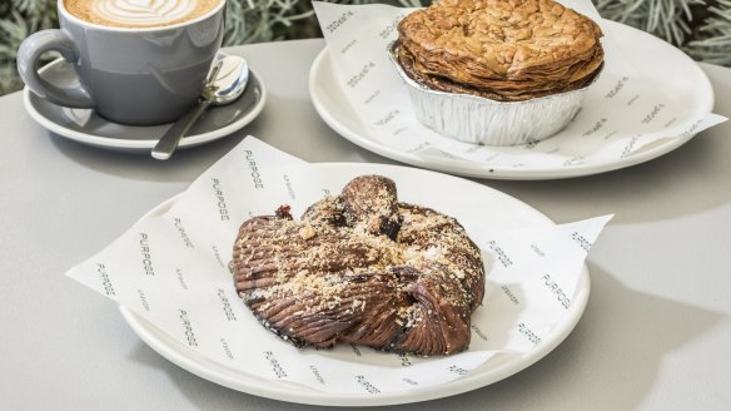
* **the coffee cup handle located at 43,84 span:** 5.0 centimeters
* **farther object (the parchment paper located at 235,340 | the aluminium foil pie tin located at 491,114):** the aluminium foil pie tin
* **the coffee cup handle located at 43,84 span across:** 3.5 centimeters
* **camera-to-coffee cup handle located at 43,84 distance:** 81.0 centimeters
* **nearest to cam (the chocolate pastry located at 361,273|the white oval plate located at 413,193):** the chocolate pastry
